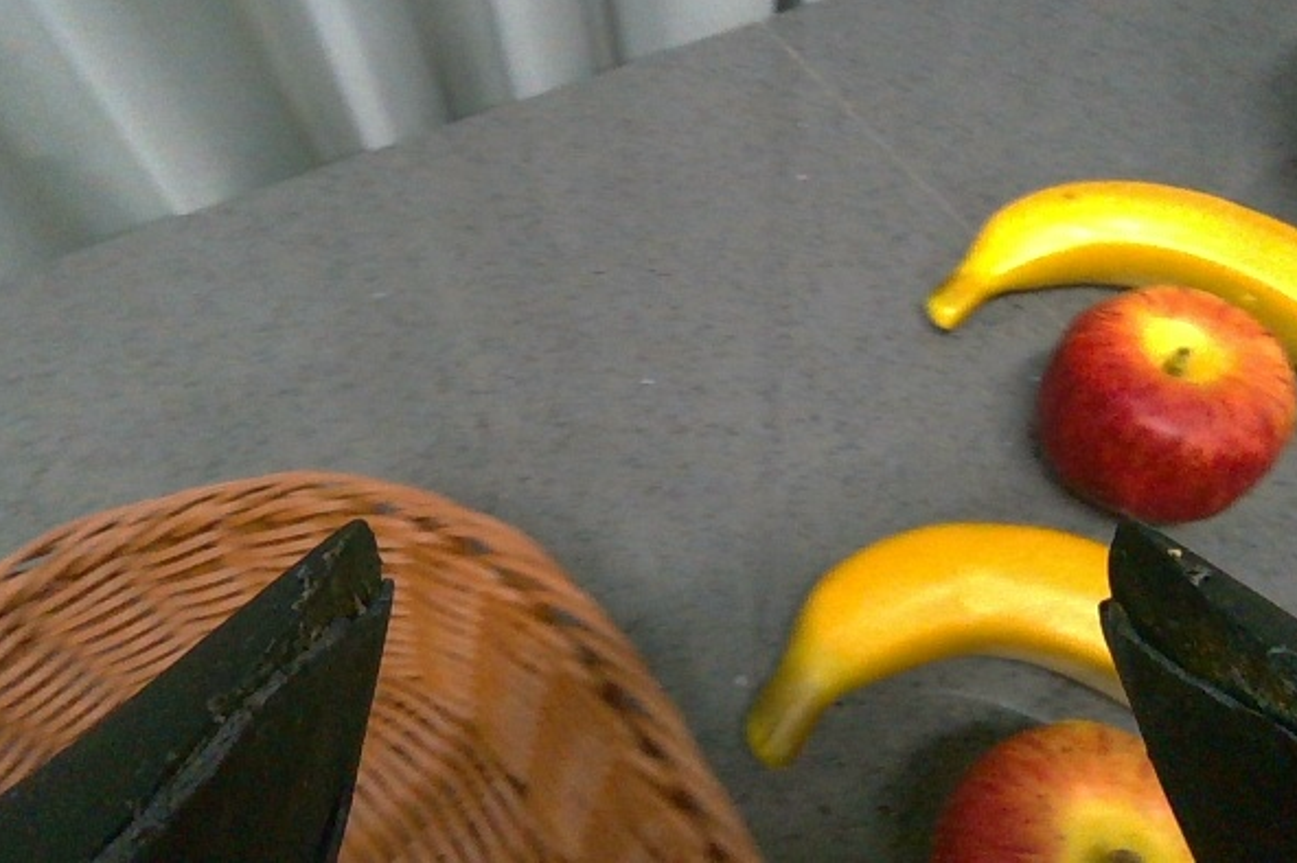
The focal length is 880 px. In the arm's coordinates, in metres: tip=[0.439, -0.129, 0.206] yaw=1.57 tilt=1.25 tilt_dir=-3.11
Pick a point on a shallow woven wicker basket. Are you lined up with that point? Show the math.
Shallow woven wicker basket: at (524, 741)
Where the gripper would land, going straight down: (735, 798)
Offset right in the image ≈ -0.055 m
Offset up in the image ≈ 0.024 m
Image right, in the arm's axes = (cos(yaw), sin(yaw)) = (cos(1.57), sin(1.57)) = (0.001, 1.000)
Image up, in the arm's axes = (-sin(yaw), cos(yaw)) = (-1.000, 0.001)
Move = offset right · image right + offset up · image up = -0.055 · (0.001, 1.000) + 0.024 · (-1.000, 0.001) = (-0.024, -0.055) m
Goal = tip + move = (0.439, -0.129) + (-0.024, -0.055) = (0.415, -0.184) m
Distance to move = √((-0.024)² + (-0.055)²) = 0.060 m
Lined up (within 0.02 m)? 0.060 ≥ 0.02, so no
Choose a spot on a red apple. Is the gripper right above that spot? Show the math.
Red apple: at (1166, 393)
Where the gripper would land, going straight down: (735, 798)
Offset right in the image ≈ 0.128 m
Offset up in the image ≈ 0.103 m
Image right, in the arm's axes = (cos(yaw), sin(yaw)) = (cos(1.57), sin(1.57)) = (0.001, 1.000)
Image up, in the arm's axes = (-sin(yaw), cos(yaw)) = (-1.000, 0.001)
Move = offset right · image right + offset up · image up = 0.128 · (0.001, 1.000) + 0.103 · (-1.000, 0.001) = (-0.103, 0.128) m
Goal = tip + move = (0.439, -0.129) + (-0.103, 0.128) = (0.336, -0.001) m
Distance to move = √((-0.103)² + 0.128²) = 0.164 m
Lined up (within 0.02 m)? 0.164 ≥ 0.02, so no
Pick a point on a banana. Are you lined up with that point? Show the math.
Banana: at (1109, 233)
Where the gripper would land, going straight down: (735, 798)
Offset right in the image ≈ 0.152 m
Offset up in the image ≈ 0.199 m
Image right, in the arm's axes = (cos(yaw), sin(yaw)) = (cos(1.57), sin(1.57)) = (0.001, 1.000)
Image up, in the arm's axes = (-sin(yaw), cos(yaw)) = (-1.000, 0.001)
Move = offset right · image right + offset up · image up = 0.152 · (0.001, 1.000) + 0.199 · (-1.000, 0.001) = (-0.199, 0.152) m
Goal = tip + move = (0.439, -0.129) + (-0.199, 0.152) = (0.240, 0.023) m
Distance to move = √((-0.199)² + 0.152²) = 0.250 m
Lined up (within 0.02 m)? 0.250 ≥ 0.02, so no
